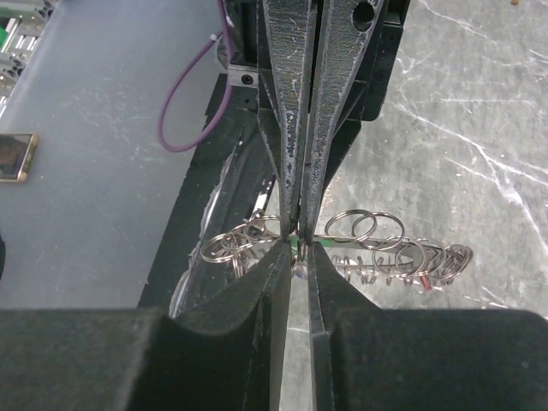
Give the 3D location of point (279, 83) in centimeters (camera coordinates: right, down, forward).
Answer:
(0.2, -4.3, 13.0)

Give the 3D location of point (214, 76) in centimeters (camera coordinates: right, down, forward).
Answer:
(-8.1, -18.0, 52.6)

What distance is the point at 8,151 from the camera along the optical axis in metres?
0.606

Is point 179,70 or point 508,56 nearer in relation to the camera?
point 508,56

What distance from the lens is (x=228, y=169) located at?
0.478 meters

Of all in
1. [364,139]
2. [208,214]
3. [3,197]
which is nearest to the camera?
[364,139]

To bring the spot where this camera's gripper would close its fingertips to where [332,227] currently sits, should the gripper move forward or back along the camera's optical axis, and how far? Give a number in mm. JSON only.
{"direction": "forward", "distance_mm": 266}

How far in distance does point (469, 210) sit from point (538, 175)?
0.258 ft

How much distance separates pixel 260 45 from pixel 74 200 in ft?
1.559

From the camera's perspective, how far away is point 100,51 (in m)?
0.619

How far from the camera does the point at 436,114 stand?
0.412m

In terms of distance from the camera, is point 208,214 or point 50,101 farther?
point 50,101

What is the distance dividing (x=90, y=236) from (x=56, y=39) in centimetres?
37.3

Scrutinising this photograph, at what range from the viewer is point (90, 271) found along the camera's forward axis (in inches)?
19.96

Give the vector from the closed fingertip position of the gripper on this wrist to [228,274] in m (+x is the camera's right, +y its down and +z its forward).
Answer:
(-0.062, 0.063, 0.294)

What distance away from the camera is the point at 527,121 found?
376mm

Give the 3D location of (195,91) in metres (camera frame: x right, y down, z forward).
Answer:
(-0.108, -0.160, 0.530)

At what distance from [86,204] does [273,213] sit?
27.4 cm

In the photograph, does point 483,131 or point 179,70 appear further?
point 179,70

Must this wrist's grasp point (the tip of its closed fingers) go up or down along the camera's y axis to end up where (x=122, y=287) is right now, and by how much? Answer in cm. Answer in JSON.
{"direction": "down", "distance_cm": 8.4}

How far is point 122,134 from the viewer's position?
0.553 m

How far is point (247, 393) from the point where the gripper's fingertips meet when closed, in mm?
90

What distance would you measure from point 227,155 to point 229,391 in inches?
17.46

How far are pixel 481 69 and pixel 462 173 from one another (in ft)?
0.430

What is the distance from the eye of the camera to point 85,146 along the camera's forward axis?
57.1cm

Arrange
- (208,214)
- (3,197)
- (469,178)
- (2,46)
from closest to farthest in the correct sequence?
(469,178), (208,214), (3,197), (2,46)

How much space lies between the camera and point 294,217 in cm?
13.8
